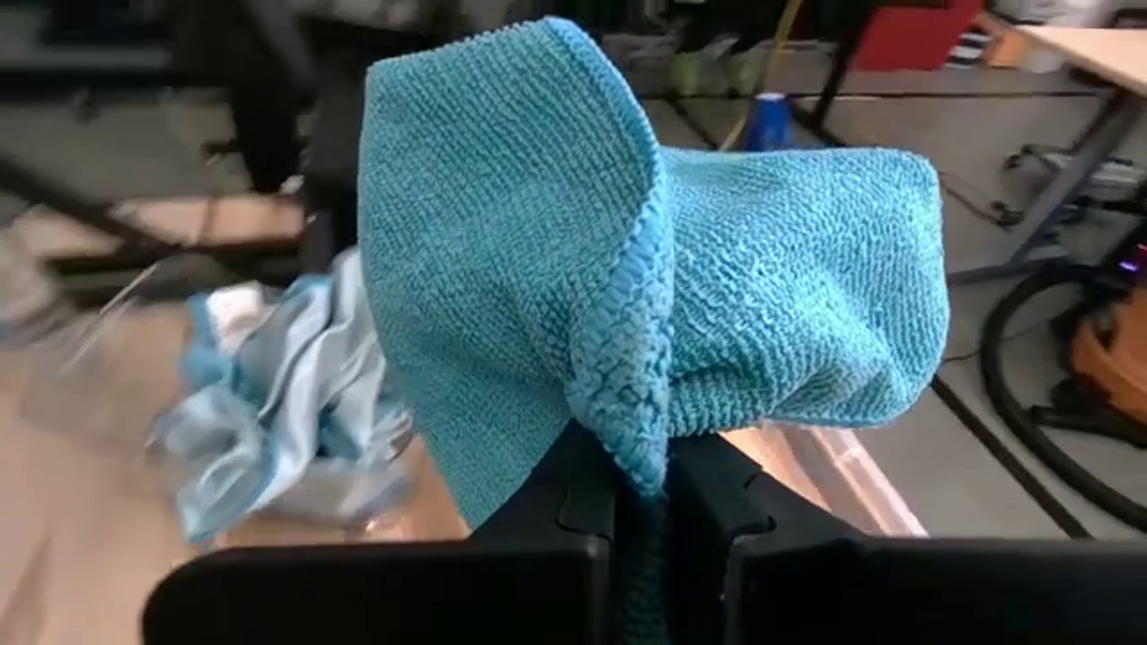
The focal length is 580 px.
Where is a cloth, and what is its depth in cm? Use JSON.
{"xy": [289, 427], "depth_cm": 39.4}
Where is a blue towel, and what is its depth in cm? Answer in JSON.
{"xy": [651, 289], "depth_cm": 8.3}
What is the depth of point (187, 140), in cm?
223.1
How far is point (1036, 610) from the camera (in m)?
0.035
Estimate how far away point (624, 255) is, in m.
0.087
